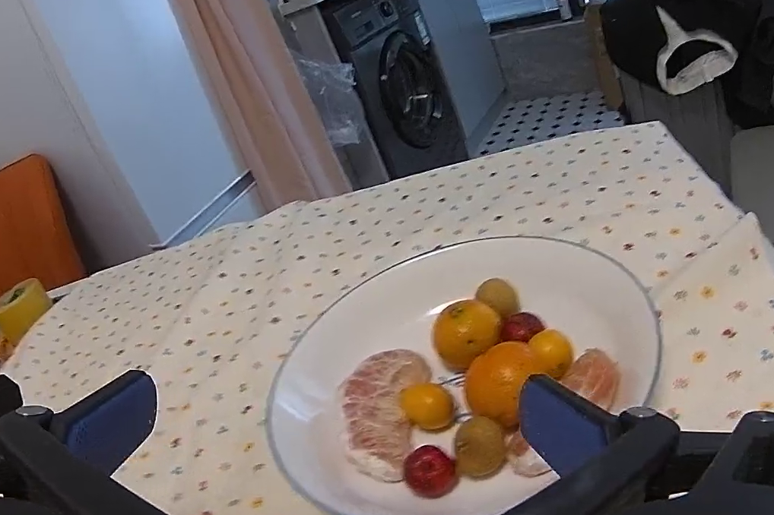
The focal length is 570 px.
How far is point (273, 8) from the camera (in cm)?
147.1
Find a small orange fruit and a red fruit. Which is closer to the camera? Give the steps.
Small orange fruit: at (468, 327), depth ~ 29.7 cm
Red fruit: at (430, 471), depth ~ 23.8 cm
Compare the depths: 23.8 < 29.7
Closer: red fruit
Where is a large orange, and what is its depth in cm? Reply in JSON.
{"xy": [498, 375], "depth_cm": 24.8}
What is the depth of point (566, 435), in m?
0.10
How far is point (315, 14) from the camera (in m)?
1.60
